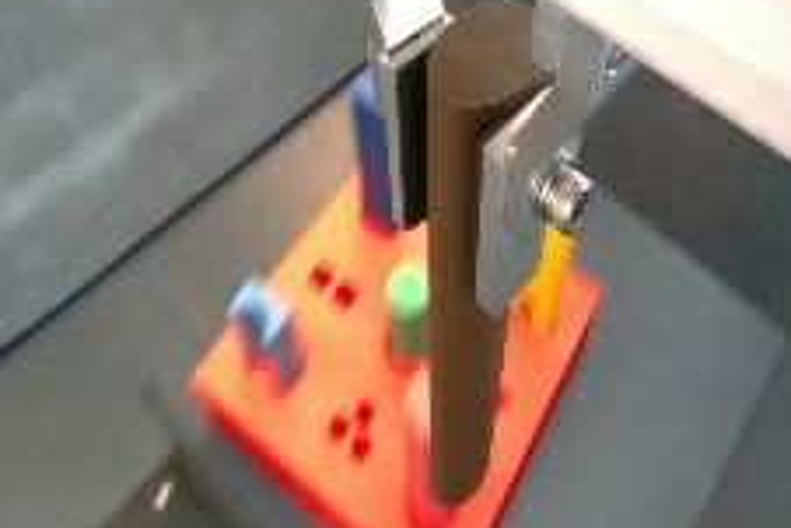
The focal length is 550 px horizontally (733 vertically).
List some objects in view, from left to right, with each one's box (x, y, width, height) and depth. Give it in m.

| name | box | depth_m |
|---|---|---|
| blue block | [228, 276, 76, 112] | 0.372 |
| blue block | [350, 70, 49, 161] | 0.401 |
| green cylinder peg | [385, 266, 42, 98] | 0.380 |
| yellow peg | [511, 227, 63, 109] | 0.405 |

